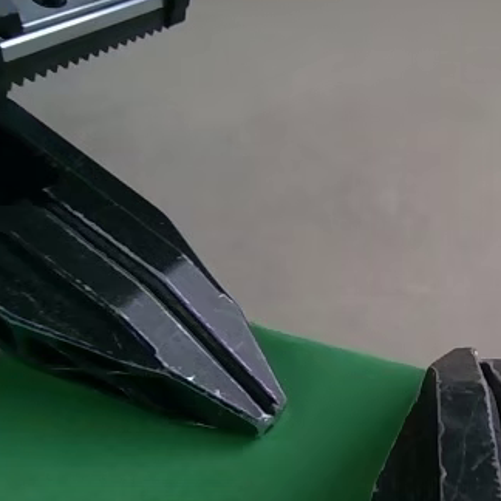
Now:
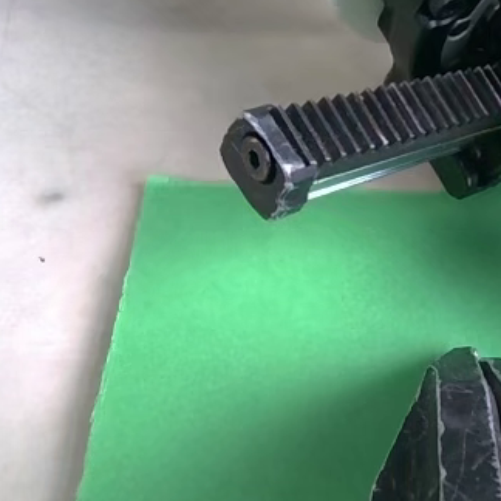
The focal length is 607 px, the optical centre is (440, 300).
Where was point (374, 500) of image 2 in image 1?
on the gripper
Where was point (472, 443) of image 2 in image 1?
on the gripper
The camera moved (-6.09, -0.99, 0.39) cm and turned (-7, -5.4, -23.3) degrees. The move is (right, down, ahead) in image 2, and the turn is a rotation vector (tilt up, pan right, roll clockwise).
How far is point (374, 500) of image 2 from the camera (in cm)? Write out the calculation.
Same point in image 1: it moves with the camera, so can't triangulate
Depth ~ 7.2 cm
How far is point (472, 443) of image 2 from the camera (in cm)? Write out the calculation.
Same point in image 1: it moves with the camera, so can't triangulate
Depth ~ 6.8 cm
